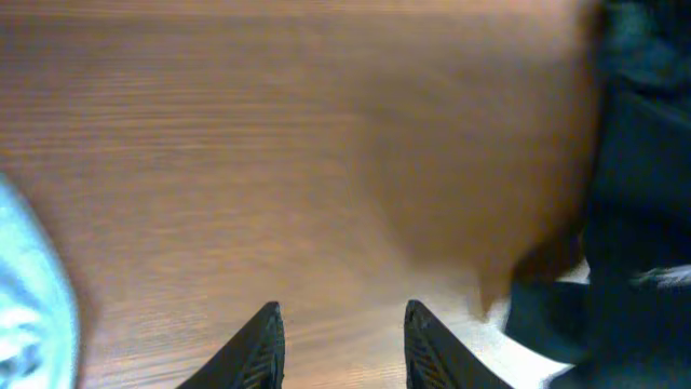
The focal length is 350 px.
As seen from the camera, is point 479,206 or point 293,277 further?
point 479,206

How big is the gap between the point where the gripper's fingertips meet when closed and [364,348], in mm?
199

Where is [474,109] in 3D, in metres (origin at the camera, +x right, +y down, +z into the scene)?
(0.109, -0.073, 0.296)

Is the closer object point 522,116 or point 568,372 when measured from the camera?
point 568,372

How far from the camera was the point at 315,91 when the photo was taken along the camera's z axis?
27.6 centimetres

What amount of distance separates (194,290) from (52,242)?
0.334 ft

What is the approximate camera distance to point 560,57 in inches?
12.29

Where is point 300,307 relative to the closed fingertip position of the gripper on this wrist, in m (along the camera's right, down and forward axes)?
(-0.034, 0.052, 0.172)

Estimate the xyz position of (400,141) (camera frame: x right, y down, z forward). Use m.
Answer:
(0.043, -0.044, 0.285)

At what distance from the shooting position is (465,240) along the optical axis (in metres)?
0.291

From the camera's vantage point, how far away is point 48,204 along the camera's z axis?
24.2 centimetres

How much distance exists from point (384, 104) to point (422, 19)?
81 mm

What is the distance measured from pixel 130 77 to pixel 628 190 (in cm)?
40.1

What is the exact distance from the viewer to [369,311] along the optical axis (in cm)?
27.5

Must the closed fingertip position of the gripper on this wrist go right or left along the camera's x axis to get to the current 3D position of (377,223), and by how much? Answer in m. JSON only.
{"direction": "right", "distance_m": 0.025}

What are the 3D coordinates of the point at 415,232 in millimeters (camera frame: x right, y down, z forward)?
(56, 30, 284)

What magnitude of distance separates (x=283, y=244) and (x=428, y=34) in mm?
210

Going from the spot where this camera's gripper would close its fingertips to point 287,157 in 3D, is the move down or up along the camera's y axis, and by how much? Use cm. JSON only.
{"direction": "up", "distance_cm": 6.3}

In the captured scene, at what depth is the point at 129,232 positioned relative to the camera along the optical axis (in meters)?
0.250

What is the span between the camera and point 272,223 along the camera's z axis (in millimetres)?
266

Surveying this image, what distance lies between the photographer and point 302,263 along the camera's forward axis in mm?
269

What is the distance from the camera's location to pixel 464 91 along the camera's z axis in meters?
0.296

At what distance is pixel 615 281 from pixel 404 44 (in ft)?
0.800

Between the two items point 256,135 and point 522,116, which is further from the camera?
point 522,116

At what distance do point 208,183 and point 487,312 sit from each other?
0.247m
